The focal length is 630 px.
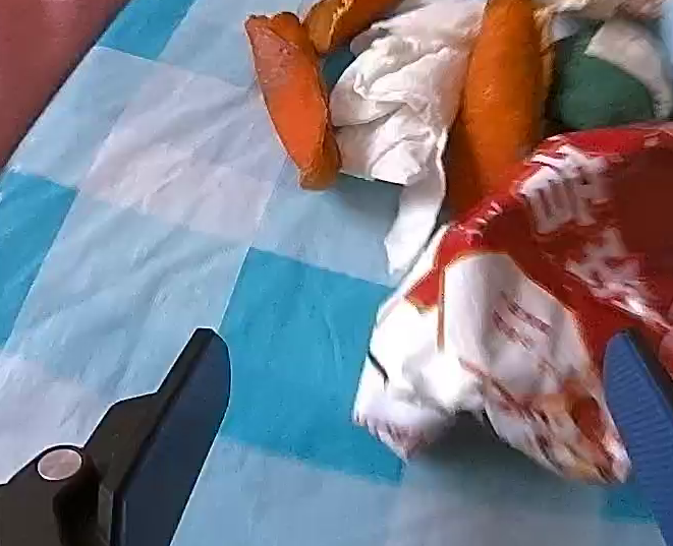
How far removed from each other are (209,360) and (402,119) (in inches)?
4.00

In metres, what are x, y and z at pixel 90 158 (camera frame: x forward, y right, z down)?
(0.184, -0.078, -0.033)

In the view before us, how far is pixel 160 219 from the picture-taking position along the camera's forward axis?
178mm

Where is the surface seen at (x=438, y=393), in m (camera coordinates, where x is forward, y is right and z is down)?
(0.128, 0.021, 0.026)

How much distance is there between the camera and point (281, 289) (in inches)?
6.79

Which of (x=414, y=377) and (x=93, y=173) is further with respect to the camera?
(x=93, y=173)

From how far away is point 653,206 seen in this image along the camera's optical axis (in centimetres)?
16.3

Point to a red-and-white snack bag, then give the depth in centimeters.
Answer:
(559, 288), 15.3 centimeters

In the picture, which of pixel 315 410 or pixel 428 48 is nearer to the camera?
pixel 315 410

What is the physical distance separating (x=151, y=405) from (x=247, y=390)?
0.069 m

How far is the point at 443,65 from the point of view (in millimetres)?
186

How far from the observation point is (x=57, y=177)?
0.180 meters

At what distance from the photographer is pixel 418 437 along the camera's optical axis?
0.505 ft

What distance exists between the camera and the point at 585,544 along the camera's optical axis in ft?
0.478

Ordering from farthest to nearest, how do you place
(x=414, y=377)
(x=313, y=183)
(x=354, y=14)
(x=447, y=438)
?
(x=354, y=14) > (x=313, y=183) > (x=447, y=438) > (x=414, y=377)

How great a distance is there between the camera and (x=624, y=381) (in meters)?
0.102

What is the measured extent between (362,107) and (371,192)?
0.026 meters

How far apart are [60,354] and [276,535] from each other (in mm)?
73
